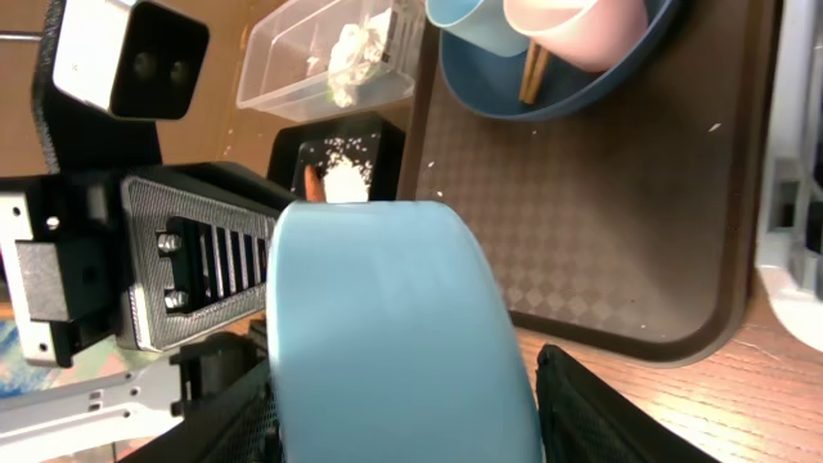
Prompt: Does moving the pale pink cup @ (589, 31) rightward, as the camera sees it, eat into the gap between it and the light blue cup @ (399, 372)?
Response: no

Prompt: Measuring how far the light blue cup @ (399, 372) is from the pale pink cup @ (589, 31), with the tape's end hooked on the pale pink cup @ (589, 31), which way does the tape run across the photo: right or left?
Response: left

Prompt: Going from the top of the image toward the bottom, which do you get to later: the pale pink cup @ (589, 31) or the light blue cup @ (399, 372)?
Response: the light blue cup

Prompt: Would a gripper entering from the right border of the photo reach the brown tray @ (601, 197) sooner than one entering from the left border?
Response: yes

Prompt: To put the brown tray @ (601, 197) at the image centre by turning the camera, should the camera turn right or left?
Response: right

